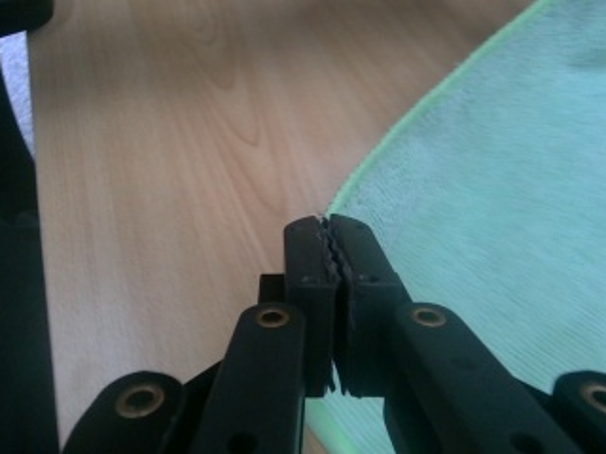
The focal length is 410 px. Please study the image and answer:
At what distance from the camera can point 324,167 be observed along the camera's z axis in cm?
18.1

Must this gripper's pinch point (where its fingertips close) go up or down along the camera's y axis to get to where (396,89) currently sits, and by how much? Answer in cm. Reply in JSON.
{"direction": "up", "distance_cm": 7.3}

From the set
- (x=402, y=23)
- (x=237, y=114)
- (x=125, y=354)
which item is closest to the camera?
(x=125, y=354)

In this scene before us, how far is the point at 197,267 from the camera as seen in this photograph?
16.1cm

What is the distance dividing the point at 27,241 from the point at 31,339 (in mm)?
46

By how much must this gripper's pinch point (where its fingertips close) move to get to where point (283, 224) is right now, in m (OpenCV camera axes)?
(-0.013, -0.008, 0.056)

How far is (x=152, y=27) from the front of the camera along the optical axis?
233mm

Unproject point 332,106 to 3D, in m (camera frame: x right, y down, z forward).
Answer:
(0.014, -0.058, 0.198)

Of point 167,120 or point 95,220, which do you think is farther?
point 167,120

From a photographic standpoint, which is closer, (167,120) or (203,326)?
(203,326)

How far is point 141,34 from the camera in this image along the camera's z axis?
0.23m

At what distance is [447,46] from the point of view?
213mm

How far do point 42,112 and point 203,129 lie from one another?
0.09 meters

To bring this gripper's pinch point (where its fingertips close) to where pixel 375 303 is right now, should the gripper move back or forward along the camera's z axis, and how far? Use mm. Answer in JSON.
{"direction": "back", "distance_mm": 36}

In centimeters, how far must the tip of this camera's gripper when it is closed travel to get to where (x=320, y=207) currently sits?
6.1

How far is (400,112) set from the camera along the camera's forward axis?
7.64 inches

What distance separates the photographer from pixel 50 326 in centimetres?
15.2

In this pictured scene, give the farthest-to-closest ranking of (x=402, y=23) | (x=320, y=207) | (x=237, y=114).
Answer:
(x=402, y=23) > (x=237, y=114) > (x=320, y=207)

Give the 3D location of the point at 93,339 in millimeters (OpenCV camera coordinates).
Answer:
(-78, 42, 149)

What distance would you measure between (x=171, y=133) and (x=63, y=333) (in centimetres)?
9.9

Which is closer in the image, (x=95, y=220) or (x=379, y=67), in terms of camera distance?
(x=95, y=220)

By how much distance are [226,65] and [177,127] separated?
0.153 feet

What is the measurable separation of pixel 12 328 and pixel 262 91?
0.15 m

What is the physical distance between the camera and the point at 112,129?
7.75 inches

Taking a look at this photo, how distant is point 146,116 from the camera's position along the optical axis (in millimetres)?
200

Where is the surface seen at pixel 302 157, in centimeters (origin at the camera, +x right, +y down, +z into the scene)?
(-0.1, -3.1, 18.4)

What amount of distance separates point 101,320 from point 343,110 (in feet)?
0.46
